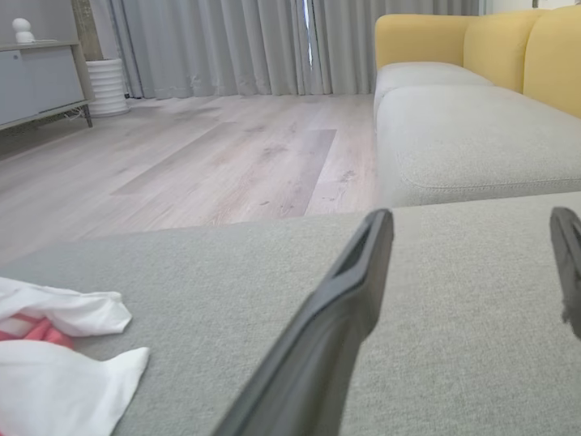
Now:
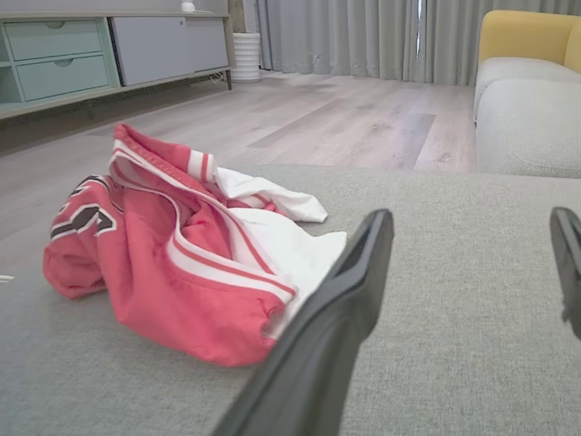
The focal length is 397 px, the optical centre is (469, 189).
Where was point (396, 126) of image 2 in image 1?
[292, 147]
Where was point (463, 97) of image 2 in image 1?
[365, 107]
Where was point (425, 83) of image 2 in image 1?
[323, 95]
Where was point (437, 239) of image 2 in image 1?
[278, 332]
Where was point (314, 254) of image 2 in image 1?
[93, 395]
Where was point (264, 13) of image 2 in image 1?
[126, 34]
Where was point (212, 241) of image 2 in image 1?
out of view
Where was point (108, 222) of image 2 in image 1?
out of view
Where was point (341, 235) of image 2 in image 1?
[138, 355]
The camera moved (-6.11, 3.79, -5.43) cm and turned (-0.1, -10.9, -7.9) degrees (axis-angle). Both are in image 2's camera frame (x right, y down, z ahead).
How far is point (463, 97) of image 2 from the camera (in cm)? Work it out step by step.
In image 1: (365, 107)
Lens distortion: small
With the camera's turn undone = (365, 107) rotated by (0.1, 10.9, 7.9) degrees = (454, 101)
Disparity in x = 454 - 463 = -9 px, too small to triangulate
Depth ~ 314.6 cm
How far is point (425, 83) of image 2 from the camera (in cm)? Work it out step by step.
In image 1: (323, 95)
Lens distortion: small
With the camera's turn undone = (323, 95) rotated by (0.1, 10.9, 7.9) degrees = (417, 85)
Disparity in x = 417 - 425 = -8 px, too small to triangulate
Depth ~ 363.6 cm
